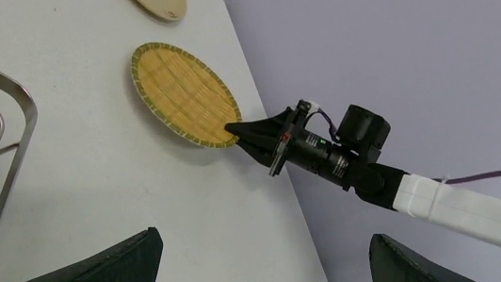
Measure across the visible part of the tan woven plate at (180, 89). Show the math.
Physical size ≈ 17.6 cm
Opposite edges: (138, 47), (234, 142)
Size in pixels = √((234 − 138)² + (142 − 47)²) = 135 px
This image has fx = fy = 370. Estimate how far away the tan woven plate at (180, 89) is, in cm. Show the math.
Depth = focal length × physical size / size in pixels = 370 × 17.6 / 135 = 48.2 cm
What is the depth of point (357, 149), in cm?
55.3
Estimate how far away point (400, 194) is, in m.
0.500
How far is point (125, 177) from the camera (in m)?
0.424
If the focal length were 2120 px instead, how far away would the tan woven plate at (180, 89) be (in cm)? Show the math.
Depth = focal length × physical size / size in pixels = 2120 × 17.6 / 135 = 276.4 cm
